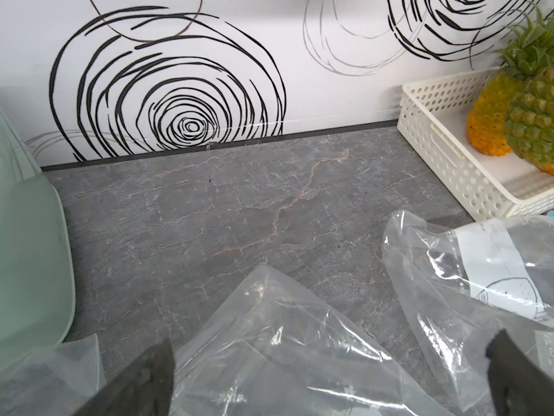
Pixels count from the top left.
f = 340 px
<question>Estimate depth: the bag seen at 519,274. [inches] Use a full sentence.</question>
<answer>The distance from the camera to the bag seen at 519,274 is 14.8 inches.</answer>
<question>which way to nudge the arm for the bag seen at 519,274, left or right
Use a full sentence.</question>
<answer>Relative to my fingers, the bag seen at 519,274 is on my right.</answer>
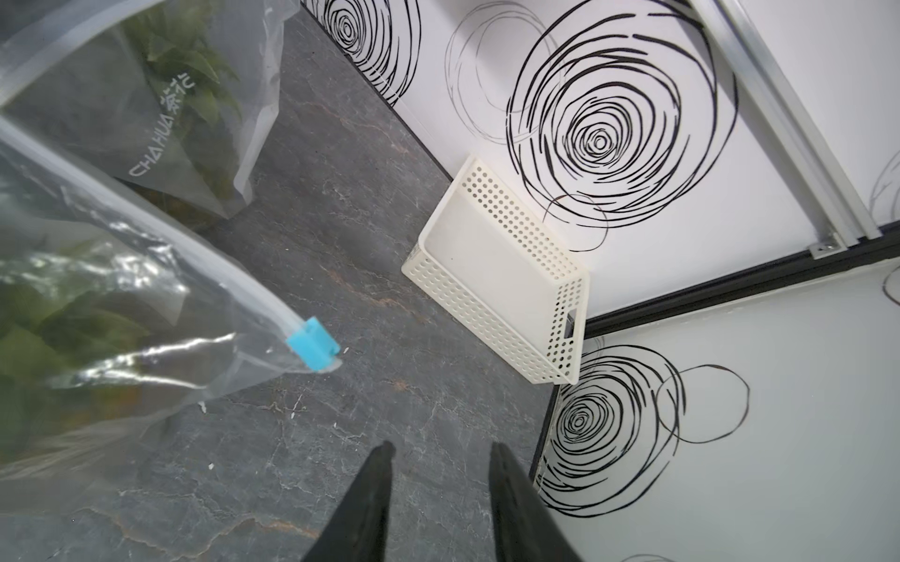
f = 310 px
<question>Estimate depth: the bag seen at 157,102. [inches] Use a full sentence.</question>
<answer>The distance from the camera to the bag seen at 157,102 is 7.6 inches.</answer>
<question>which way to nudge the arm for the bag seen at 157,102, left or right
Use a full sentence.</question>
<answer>Relative to my fingers, the bag seen at 157,102 is on my left.</answer>
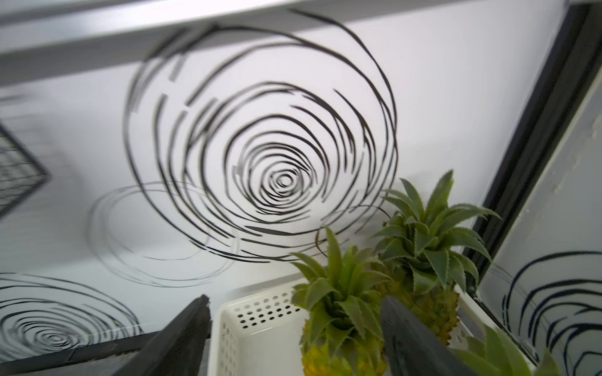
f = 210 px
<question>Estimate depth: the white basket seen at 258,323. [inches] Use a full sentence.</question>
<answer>The distance from the camera to the white basket seen at 258,323 is 13.4 inches.</answer>
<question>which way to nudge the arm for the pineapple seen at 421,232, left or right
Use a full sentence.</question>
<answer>Relative to my fingers, the pineapple seen at 421,232 is on my right.</answer>
